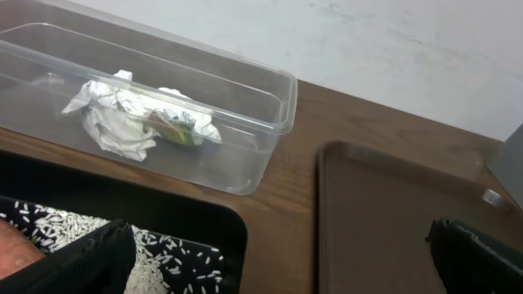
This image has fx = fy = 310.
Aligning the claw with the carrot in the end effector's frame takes 0.167 m to the left and 0.080 m down.
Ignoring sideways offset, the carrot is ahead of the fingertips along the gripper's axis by 0.063 m.
